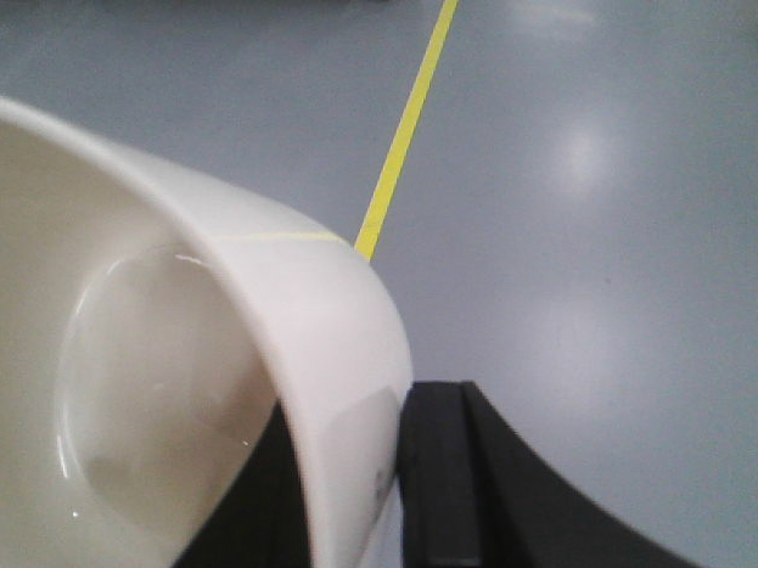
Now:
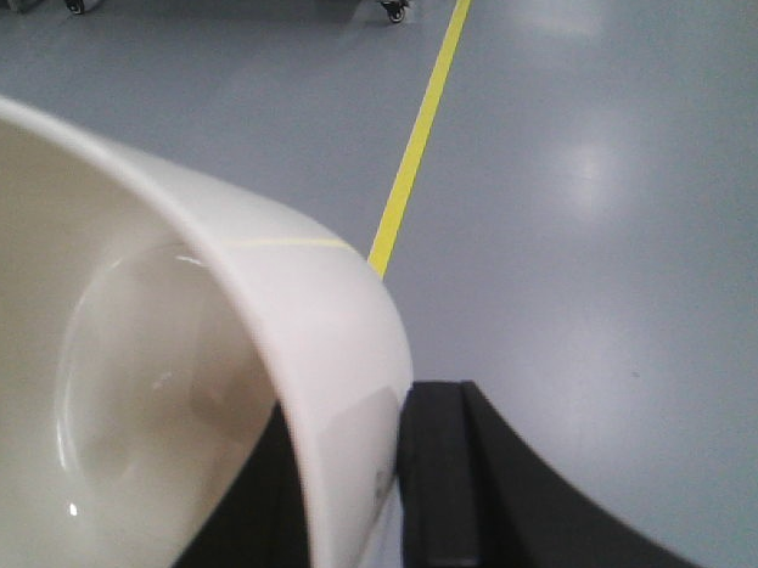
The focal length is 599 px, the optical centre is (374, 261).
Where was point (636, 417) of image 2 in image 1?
[600, 309]
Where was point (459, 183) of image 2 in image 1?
[449, 131]
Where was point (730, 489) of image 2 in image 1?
[677, 361]
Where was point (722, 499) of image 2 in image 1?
[670, 369]
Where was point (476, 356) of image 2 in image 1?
[463, 266]
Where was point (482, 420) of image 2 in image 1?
on the gripper
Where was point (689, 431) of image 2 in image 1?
[644, 319]
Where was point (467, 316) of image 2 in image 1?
[456, 235]
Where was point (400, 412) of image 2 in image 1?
on the gripper
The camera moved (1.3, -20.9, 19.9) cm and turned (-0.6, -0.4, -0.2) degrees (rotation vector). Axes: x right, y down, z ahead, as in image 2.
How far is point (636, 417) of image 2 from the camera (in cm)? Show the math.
In image 1: (600, 309)
Lens distortion: small
Without the rotation = (600, 309) rotated by (0.6, 0.4, 0.2) degrees = (604, 304)
Parallax in y = 304 − 417 = -113 px
Pixels from centre = 304 − 261 = 43 px
Depth = (focal length × move down − pixels from centre × move ahead) / parallax = (599 × (-20.9) − 43 × 19.9) / (-113) = (-12519.1 − 855.7) / (-113) = -13374.8 / (-113) = 118.4 cm
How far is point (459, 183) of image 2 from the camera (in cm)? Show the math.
In image 1: (449, 131)
Lens distortion: small
Without the rotation = (449, 131) rotated by (0.6, 0.4, 0.2) degrees = (454, 125)
Parallax in y = 125 − 183 = -58 px
Pixels from centre = 125 − 261 = -136 px
Depth = (focal length × move down − pixels from centre × move ahead) / parallax = (599 × (-20.9) − (-136) × 19.9) / (-58) = (-12519.1 − (-2706.4)) / (-58) = -9812.7 / (-58) = 169.2 cm
